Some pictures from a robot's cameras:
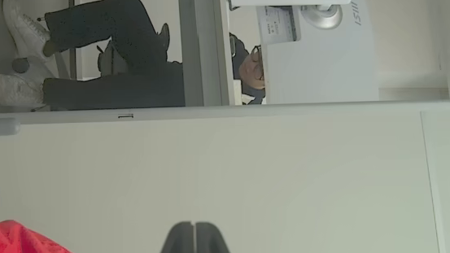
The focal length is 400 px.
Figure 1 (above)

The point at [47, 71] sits 1.78 m from the camera.
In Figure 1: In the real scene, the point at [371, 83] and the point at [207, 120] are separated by 0.53 m, point to point.
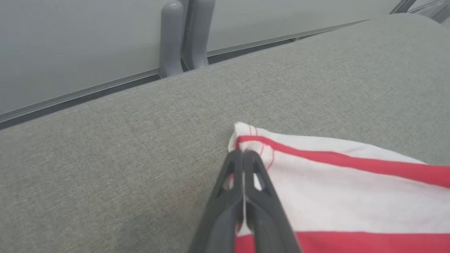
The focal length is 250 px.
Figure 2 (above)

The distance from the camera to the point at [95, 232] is 0.14 m.
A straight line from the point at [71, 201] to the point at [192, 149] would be 0.08 m long.
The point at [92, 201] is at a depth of 0.15 m.
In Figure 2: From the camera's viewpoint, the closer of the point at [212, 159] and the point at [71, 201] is the point at [71, 201].
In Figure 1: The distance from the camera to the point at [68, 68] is 1.89 m.
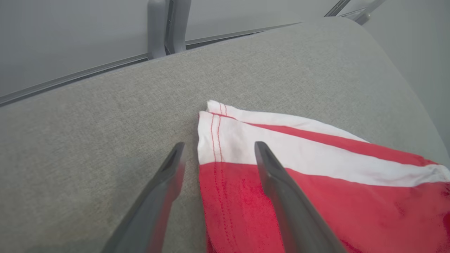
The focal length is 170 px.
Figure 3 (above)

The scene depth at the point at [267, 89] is 0.20 m.
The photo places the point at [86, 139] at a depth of 0.12 m.
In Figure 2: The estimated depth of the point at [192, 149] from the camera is 0.19 m.
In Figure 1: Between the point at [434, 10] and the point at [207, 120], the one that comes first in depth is the point at [207, 120].
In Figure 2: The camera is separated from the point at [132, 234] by 0.14 m.
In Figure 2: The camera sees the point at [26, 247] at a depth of 0.13 m.
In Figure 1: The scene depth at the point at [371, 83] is 1.22 m.
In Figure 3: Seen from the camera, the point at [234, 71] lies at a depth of 0.19 m.
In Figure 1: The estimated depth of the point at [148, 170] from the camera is 0.93 m.
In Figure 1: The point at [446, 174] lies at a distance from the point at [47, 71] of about 1.57 m.
